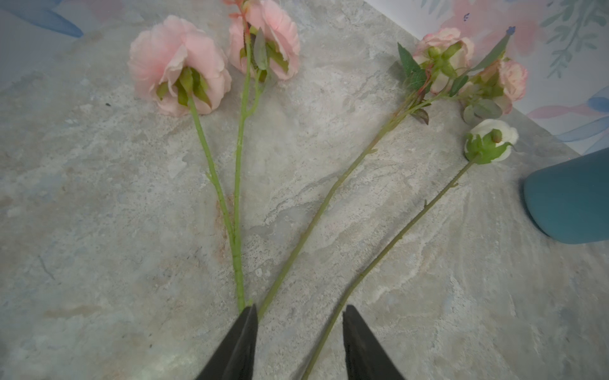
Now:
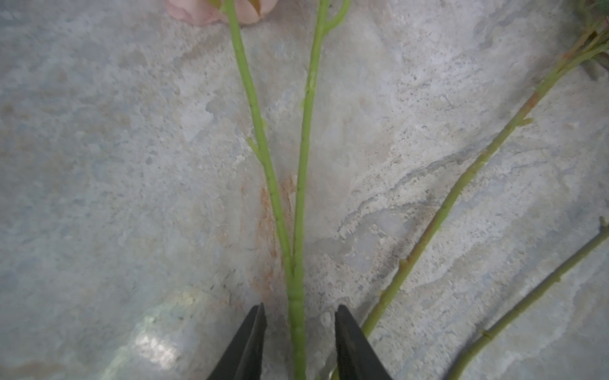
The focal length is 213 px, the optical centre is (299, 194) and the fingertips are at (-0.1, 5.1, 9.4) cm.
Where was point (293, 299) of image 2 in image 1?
[235, 256]
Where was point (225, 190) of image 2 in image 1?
[194, 203]
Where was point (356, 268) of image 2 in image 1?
[277, 241]
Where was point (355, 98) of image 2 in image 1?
[271, 147]
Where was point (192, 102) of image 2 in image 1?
[174, 157]
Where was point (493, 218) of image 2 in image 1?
[363, 207]
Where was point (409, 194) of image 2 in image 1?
[307, 197]
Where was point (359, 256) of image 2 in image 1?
[278, 234]
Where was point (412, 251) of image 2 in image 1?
[308, 227]
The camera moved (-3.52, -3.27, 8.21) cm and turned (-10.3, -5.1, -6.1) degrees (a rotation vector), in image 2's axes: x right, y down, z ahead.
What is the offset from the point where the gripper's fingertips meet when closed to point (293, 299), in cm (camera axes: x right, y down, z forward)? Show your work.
Match in image 1: (235, 256)
Lens distortion: small
With the camera's turn undone = (235, 256) rotated by (10.3, 5.1, 6.1) degrees = (253, 210)
Parallax in y = 210 - 299 = -89 px
Pixels from centre = 210 - 194 = 16 px
Depth = (focal length × move down - pixels from centre × move ahead) / parallax = (213 × (-3.27) - 16 × 8.21) / (-89) = (-696.51 - 131.36) / (-89) = -827.87 / (-89) = 9.3 cm
Right of the camera ≈ -0.3 cm
Down from the camera ≈ 4.3 cm
From the fingertips = (right, down, depth) - fingertips = (-0.3, 4.3, 9.3) - (-0.1, 5.1, 9.4) = (-0.2, -0.8, -0.1) cm
Would the fingertips close on that exact spot? yes
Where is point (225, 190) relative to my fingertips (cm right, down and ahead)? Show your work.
Match in image 1: (194, 203)
Lens distortion: small
With the camera's turn undone = (194, 203) rotated by (10.3, 5.1, 6.1) degrees = (217, 155)
Parallax in y = 155 - 190 = -35 px
Pixels from centre = 155 - 194 = -39 px
Depth = (focal length × move down - pixels from centre × move ahead) / parallax = (213 × (-3.27) - (-39) × 8.21) / (-35) = (-696.51 - (-320.19)) / (-35) = -376.32 / (-35) = 10.8 cm
Right of the camera = (x - centre x) × depth / focal length = (225 - 299) × 10.8 / 213 = -3.8 cm
Down from the camera = (y - centre y) × depth / focal length = (190 - 194) × 10.8 / 213 = -0.2 cm
From the fingertips = (right, down, depth) - fingertips = (-3.8, -0.2, 10.8) - (-0.1, 5.1, 9.4) = (-3.7, -5.3, 1.4) cm
Would the fingertips close on that exact spot? no
